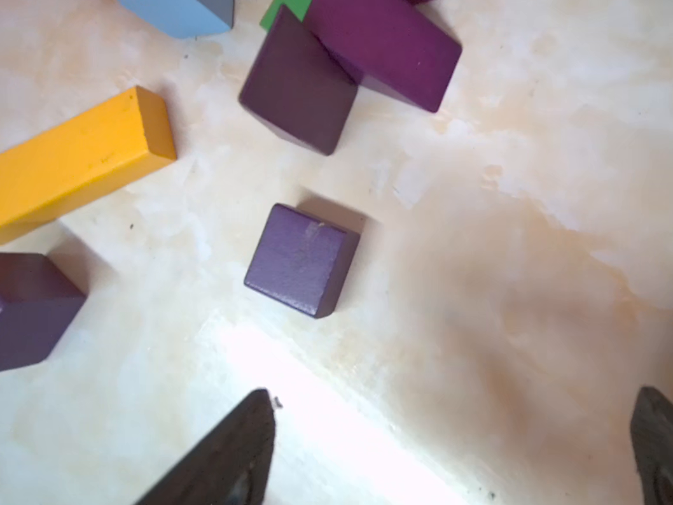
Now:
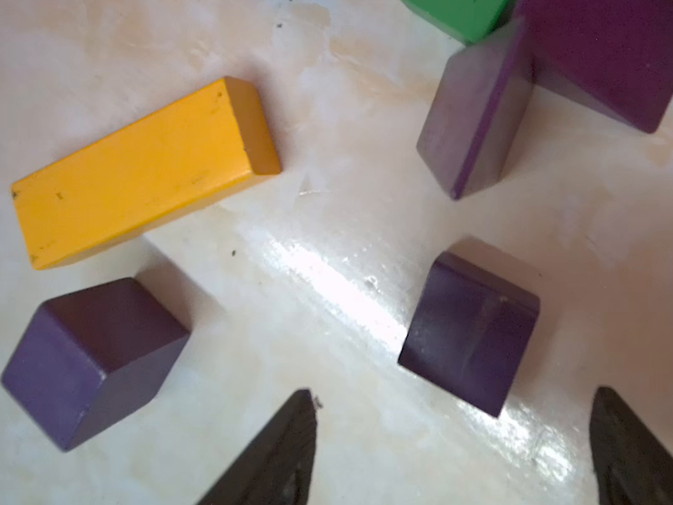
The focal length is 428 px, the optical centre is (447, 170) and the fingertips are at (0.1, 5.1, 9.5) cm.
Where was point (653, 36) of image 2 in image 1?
[419, 44]
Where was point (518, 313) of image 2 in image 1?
[331, 233]
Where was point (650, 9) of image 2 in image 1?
[414, 27]
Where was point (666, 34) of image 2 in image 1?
[430, 44]
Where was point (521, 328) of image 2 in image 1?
[334, 246]
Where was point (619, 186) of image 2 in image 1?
[414, 150]
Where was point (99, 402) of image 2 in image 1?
out of view
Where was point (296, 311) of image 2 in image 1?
[177, 268]
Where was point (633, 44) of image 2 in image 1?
[402, 47]
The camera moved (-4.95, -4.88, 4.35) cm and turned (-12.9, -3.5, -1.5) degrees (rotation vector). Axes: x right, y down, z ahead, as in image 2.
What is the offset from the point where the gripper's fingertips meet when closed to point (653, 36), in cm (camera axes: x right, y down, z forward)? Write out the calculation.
Match in image 1: (419, 44)
Lens distortion: small
Corrected for the turn = (419, 44) rotated by (12.9, 3.5, 1.5) degrees = (449, -70)
Shift in x = 449 − 653 = -204 px
Pixels from centre = 449 − 447 = 2 px
Depth = (focal length × move right − pixels from centre × move ahead) ÷ shift = (428 × (-4.95) − 2 × 4.35) ÷ (-204) = (-2118.6 − 8.7) ÷ (-204) = -2127.3 ÷ (-204) = 10.4 cm
Right of the camera ≈ 5.0 cm
Down from the camera ≈ -3.0 cm
From the fingertips = (right, down, depth) − fingertips = (5.0, -3.0, 10.4) − (0.1, 5.1, 9.5) = (4.9, -8.1, 0.9) cm
Between the fingers? no
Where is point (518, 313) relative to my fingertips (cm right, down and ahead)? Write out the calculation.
Match in image 1: (331, 233)
Lens distortion: small
Corrected for the turn = (331, 233) rotated by (12.9, 3.5, 1.5) degrees = (359, 133)
Shift in y = 133 − 313 = -180 px
Pixels from centre = 133 − 170 = -37 px
Depth = (focal length × move down − pixels from centre × move ahead) ÷ shift = (428 × (-4.88) − (-37) × 4.35) ÷ (-180) = (-2088.64 − (-160.95)) ÷ (-180) = -1927.69 ÷ (-180) = 10.7 cm
Right of the camera ≈ 1.8 cm
Down from the camera ≈ 3.3 cm
From the fingertips = (right, down, depth) − fingertips = (1.8, 3.3, 10.7) − (0.1, 5.1, 9.5) = (1.7, -1.8, 1.2) cm
Between the fingers? no
